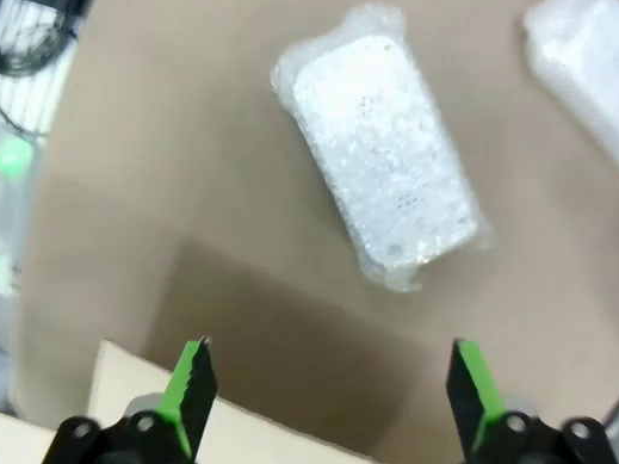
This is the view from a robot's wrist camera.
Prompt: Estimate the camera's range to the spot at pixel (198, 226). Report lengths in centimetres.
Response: approx. 32.3 cm

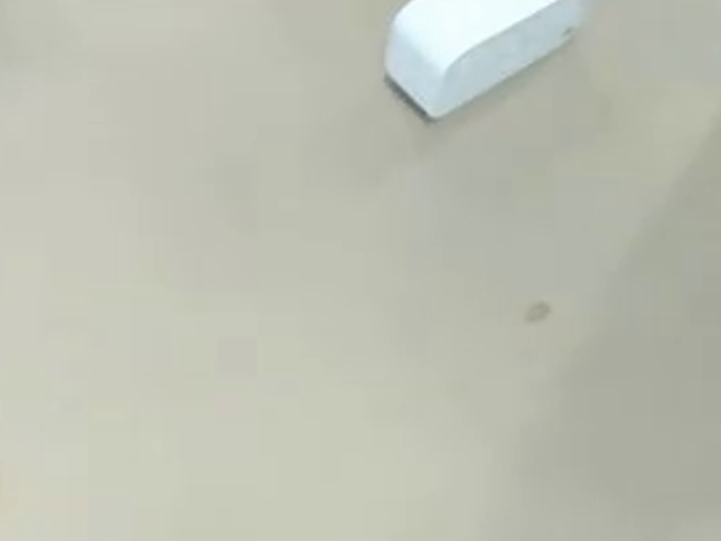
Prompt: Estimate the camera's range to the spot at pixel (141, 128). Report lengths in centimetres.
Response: approx. 58.9 cm

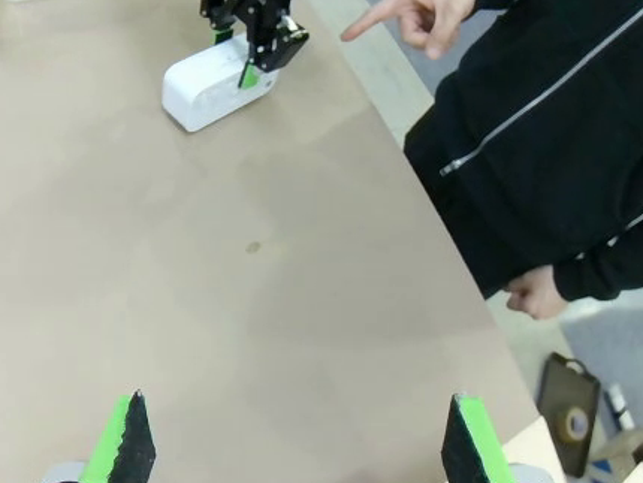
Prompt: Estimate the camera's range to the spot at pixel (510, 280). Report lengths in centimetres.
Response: approx. 81.0 cm

